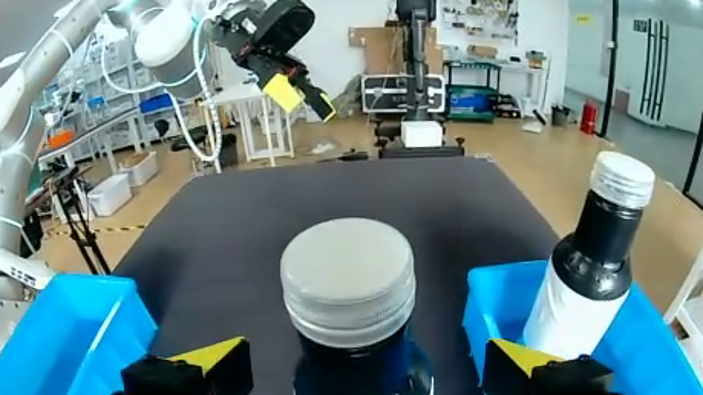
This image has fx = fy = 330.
The breadth of the cap at pixel (346, 270) is about 36mm.
Along the camera's viewing axis, the cap at pixel (346, 270) is 88mm out.
